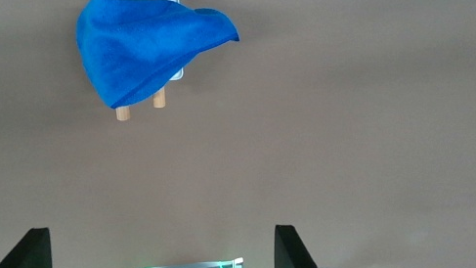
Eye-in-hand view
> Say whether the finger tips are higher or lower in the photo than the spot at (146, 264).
higher
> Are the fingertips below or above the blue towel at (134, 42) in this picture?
below
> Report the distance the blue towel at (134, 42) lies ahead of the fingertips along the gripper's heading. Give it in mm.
231 mm
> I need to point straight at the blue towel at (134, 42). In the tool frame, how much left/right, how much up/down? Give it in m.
left by 0.045 m; up by 0.091 m
